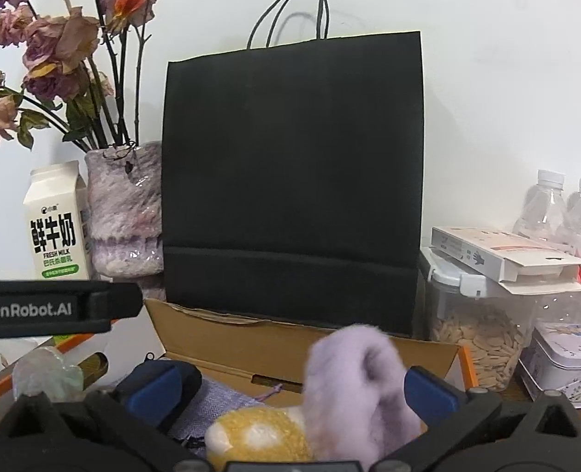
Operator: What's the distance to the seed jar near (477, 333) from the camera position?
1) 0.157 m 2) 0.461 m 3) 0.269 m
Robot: 3
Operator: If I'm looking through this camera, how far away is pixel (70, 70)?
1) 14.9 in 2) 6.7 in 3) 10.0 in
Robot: 3
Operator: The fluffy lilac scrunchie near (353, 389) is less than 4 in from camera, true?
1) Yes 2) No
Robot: 2
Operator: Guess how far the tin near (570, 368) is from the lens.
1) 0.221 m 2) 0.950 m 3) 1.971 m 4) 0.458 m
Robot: 1
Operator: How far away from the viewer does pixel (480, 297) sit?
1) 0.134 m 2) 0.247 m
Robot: 2
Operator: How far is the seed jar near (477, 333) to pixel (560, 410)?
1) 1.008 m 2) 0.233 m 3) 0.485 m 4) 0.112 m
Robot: 2
